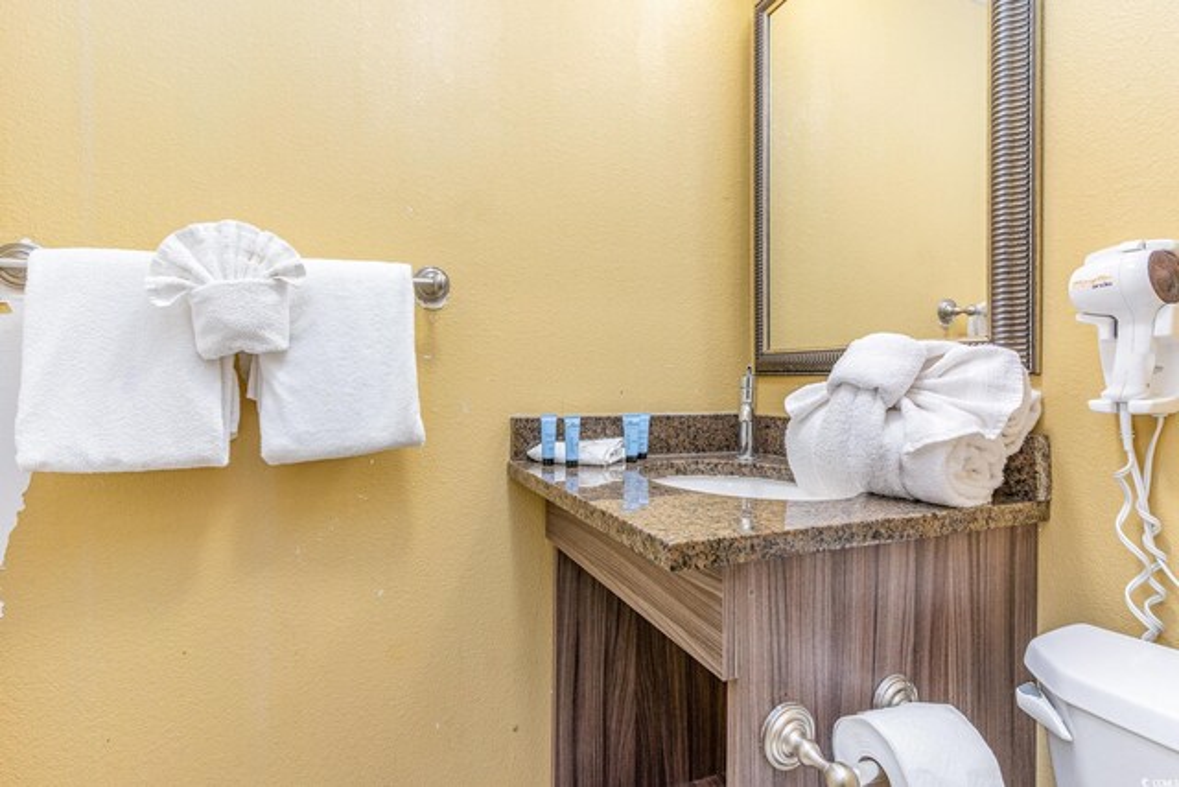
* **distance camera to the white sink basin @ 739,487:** 116.0 centimeters
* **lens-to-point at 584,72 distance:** 126.5 centimeters
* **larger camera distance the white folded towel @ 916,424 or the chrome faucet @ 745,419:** the chrome faucet
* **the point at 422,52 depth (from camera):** 117.0 centimeters
